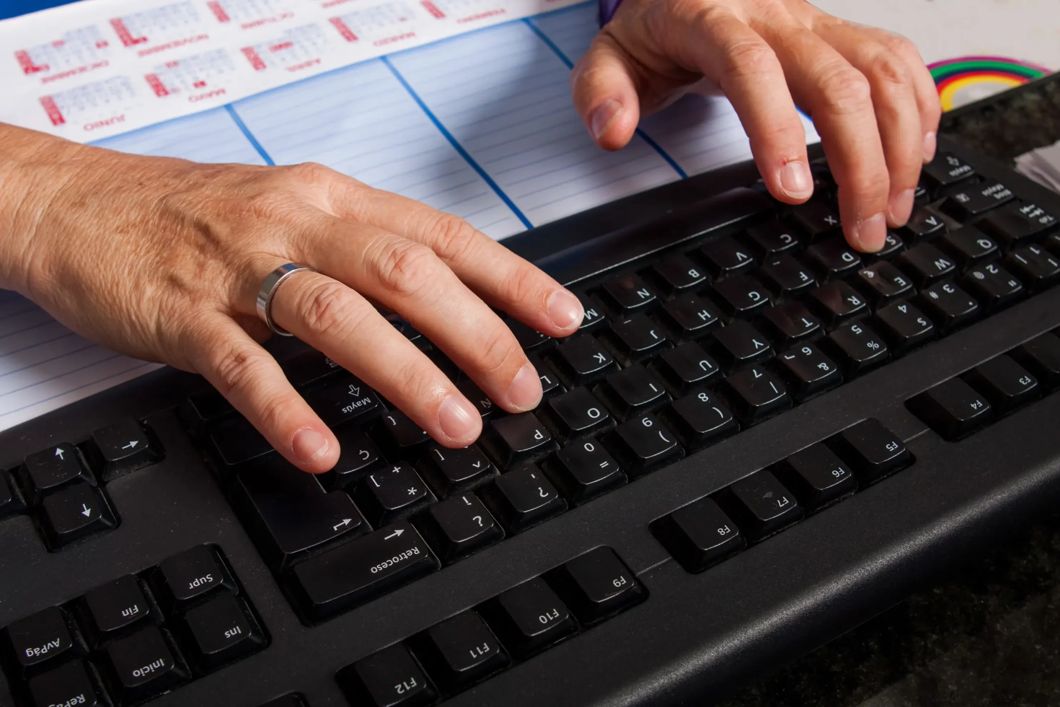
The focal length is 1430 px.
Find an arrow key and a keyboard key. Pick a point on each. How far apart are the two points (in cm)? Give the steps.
Arrow key: at (74, 514), depth ≈ 33.0 cm
Keyboard key: at (360, 570), depth ≈ 32.7 cm
Gap across the image ≈ 6.8 cm
Depth gap = 33.0 − 32.7 = 0.3 cm
Total distance = √(gap across the image² + depth gap²) = √(6.8² + 0.3²) = 6.8 cm
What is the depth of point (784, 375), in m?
0.374
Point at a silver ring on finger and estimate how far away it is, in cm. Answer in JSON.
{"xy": [271, 293], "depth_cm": 37.5}
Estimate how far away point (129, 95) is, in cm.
47.5
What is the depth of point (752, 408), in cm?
36.3
